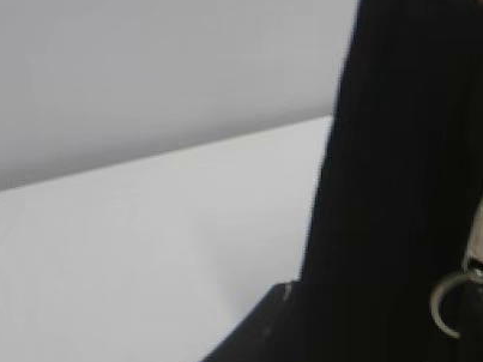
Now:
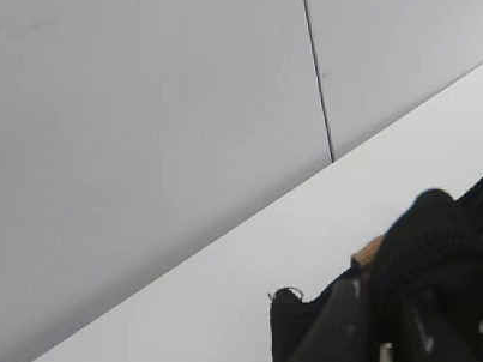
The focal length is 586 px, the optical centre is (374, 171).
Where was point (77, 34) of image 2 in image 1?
out of view
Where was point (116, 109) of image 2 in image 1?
out of view
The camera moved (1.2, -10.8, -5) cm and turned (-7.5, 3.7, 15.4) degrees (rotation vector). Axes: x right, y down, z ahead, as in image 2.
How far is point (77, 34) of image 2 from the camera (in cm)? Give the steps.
Match in image 1: out of view, so can't triangulate
Depth ≈ 40.2 cm
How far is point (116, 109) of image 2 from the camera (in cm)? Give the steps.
Match in image 1: out of view, so can't triangulate
Depth ≈ 44.1 cm
